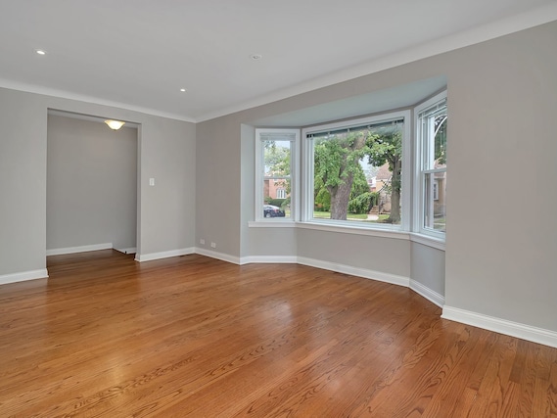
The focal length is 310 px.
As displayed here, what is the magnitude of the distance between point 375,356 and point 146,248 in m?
4.30

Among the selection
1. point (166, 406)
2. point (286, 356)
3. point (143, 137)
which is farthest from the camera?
point (143, 137)

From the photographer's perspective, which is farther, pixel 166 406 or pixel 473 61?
pixel 473 61

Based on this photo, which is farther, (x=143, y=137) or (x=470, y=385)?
(x=143, y=137)

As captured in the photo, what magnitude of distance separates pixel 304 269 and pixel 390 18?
135 inches

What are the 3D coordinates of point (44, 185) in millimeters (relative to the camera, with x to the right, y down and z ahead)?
(-3250, -327, 4223)

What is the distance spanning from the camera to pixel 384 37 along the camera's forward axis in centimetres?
289

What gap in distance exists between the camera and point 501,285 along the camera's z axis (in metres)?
2.77

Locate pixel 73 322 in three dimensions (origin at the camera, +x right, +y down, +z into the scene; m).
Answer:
(-1.90, 1.05, 2.84)

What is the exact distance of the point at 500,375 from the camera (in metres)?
2.15

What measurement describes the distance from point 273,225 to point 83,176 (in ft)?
13.1

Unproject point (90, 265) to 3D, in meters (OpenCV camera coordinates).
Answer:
(-3.11, 0.94, 5.06)

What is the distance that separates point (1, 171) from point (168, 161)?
93.2 inches

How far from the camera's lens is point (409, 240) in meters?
4.05

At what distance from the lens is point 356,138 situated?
15.6ft

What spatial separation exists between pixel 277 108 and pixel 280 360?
3.40 metres

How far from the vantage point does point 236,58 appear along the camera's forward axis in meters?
3.27

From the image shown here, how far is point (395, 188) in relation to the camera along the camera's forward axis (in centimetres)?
437

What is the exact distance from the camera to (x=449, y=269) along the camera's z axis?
306cm

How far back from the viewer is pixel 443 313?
3.07 meters

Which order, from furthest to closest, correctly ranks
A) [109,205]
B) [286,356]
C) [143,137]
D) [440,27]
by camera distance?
[109,205]
[143,137]
[440,27]
[286,356]

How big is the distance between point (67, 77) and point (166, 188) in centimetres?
231

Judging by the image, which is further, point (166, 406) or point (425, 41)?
point (425, 41)
